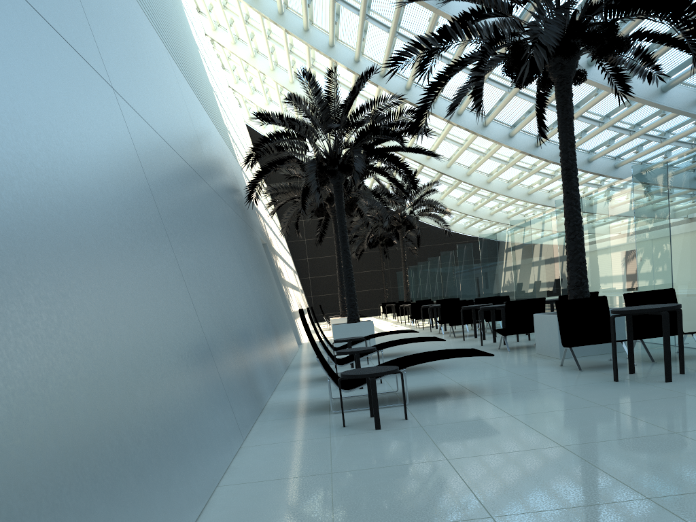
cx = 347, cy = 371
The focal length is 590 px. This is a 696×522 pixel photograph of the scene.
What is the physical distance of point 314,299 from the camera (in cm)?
3912

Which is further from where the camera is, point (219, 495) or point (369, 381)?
point (369, 381)

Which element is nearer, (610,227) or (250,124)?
(610,227)

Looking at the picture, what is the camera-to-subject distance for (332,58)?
19.6m

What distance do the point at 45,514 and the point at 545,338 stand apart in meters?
8.31

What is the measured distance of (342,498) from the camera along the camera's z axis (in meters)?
3.60

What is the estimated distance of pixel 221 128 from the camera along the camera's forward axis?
52.0 ft

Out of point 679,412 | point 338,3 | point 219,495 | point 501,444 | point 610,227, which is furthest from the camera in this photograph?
point 338,3

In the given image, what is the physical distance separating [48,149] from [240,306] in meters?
5.03

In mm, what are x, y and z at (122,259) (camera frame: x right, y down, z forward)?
(-1432, -710, 3756)

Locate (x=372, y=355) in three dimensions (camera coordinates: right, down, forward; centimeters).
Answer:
(52, -32, 1236)

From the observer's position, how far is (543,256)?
13.5 meters

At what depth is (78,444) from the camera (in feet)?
7.87

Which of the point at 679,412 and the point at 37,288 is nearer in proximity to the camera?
the point at 37,288

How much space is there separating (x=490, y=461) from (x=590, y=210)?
8538mm

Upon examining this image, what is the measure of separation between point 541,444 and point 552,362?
14.6 feet

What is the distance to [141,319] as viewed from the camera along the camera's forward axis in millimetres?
3734

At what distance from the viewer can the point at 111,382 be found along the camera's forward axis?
2930 mm

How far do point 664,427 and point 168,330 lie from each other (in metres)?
3.70

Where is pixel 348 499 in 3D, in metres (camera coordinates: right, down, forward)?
(0.00, 0.77, 3.57)

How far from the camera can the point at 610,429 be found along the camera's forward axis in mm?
4489

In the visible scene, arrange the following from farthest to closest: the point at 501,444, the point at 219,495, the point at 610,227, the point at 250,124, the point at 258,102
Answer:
the point at 250,124 → the point at 258,102 → the point at 610,227 → the point at 501,444 → the point at 219,495

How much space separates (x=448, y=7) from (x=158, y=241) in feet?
40.3
